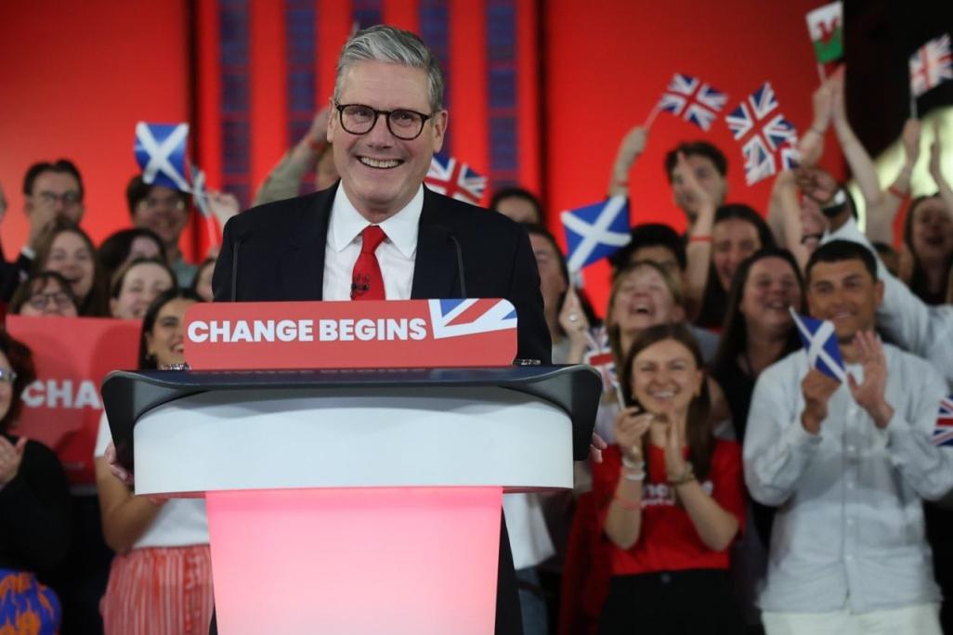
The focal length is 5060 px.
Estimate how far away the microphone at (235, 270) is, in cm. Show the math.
Opposite edges: (237, 241), (234, 301)
True span across the view ≈ 7.6 cm
Apparent span = √((237 - 234)² + (301 - 241)²) = 60 px
Depth = focal length · true span / apparent span = 5060 · 7.6 / 60 = 640.9 cm
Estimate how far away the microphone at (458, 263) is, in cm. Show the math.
Opposite edges: (455, 236), (463, 299)
True span across the view ≈ 7.9 cm
Apparent span = √((463 - 455)² + (299 - 236)²) = 64 px
Depth = focal length · true span / apparent span = 5060 · 7.9 / 64 = 624.6 cm
